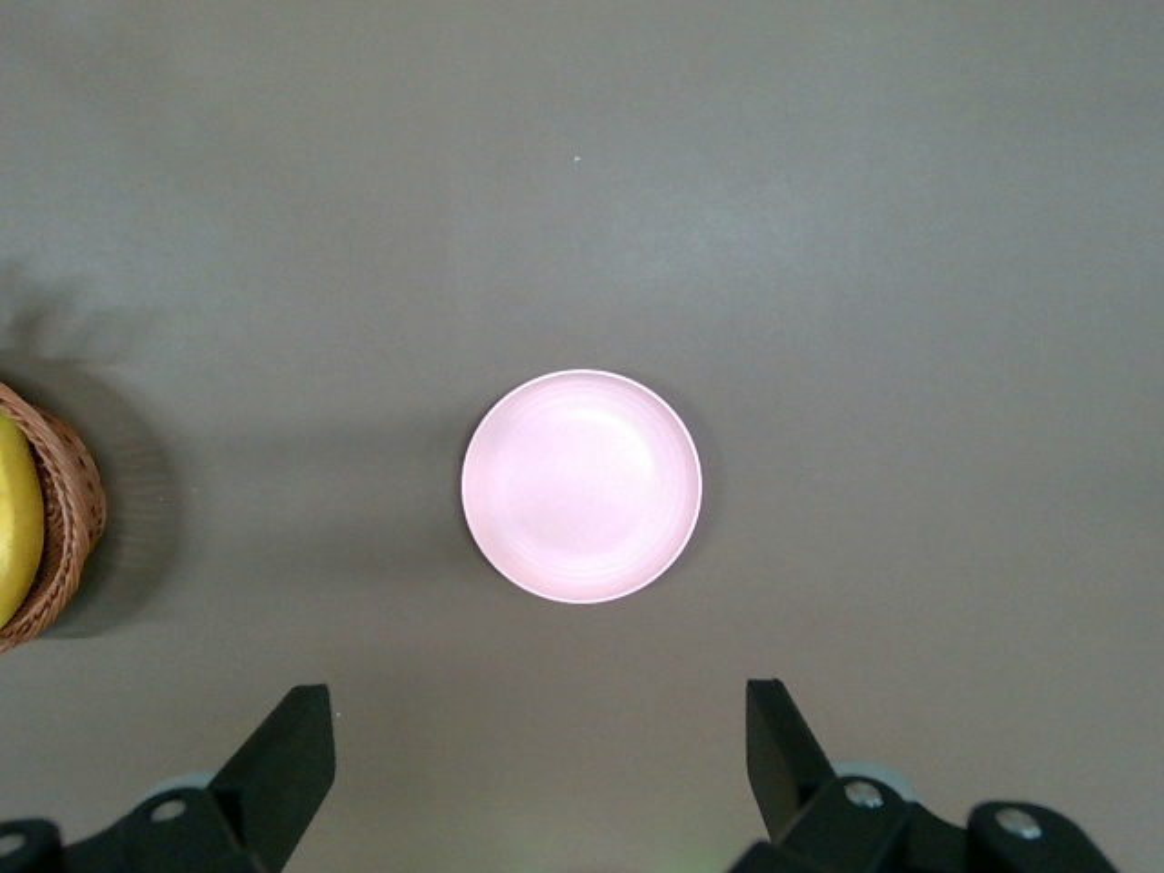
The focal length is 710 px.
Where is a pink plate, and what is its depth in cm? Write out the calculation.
Location: (582, 486)
Edges: (497, 402), (666, 570)
Apparent size = √((666 - 497)² + (570 - 402)²) = 238 px
Actual size ≈ 19.8 cm
Distance from the camera = focal length · actual size / apparent size = 710 · 19.8 / 238 = 59.1 cm
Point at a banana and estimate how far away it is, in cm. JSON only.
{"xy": [15, 517], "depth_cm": 55.0}
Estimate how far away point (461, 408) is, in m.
0.594
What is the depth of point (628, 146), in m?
0.560
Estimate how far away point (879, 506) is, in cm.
60.4
